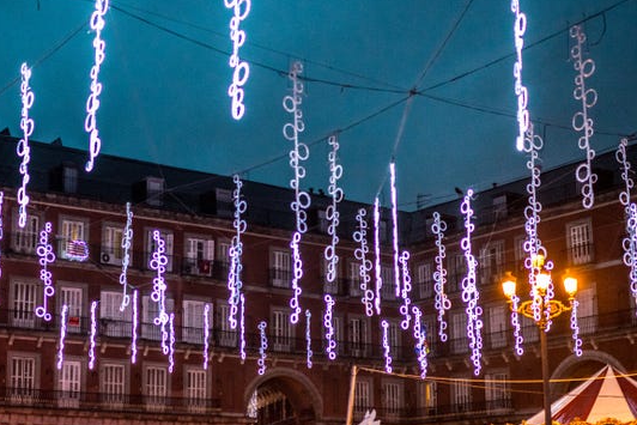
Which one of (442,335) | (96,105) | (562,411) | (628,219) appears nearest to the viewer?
(96,105)

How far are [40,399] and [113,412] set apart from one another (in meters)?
2.75

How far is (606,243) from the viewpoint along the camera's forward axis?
4245 centimetres

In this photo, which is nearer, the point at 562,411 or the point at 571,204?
the point at 562,411

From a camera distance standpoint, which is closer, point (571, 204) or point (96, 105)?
point (96, 105)

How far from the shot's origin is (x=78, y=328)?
134ft

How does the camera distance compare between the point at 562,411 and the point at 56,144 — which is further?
the point at 56,144

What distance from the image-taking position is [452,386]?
47805 mm

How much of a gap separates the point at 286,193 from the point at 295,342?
24.8 ft

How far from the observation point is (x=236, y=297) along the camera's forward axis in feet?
143

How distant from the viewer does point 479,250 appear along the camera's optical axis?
155 ft

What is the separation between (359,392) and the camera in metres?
47.7

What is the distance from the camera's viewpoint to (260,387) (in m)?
49.8

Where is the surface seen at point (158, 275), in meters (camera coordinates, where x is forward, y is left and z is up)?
(39.59, 5.68, -2.26)

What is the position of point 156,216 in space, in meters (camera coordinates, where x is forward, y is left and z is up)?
(43.43, 6.32, -0.14)

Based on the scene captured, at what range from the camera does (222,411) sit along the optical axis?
43175mm

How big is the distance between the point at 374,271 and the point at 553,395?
30.8ft

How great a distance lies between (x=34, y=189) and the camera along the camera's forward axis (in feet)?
134

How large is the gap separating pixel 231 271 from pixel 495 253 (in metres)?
11.1

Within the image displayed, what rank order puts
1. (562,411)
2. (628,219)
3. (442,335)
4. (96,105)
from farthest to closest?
1. (442,335)
2. (628,219)
3. (562,411)
4. (96,105)

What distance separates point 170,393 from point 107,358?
291 centimetres

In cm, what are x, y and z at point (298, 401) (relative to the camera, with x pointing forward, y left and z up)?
(4632, 82, -783)

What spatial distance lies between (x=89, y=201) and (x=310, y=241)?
9.97m
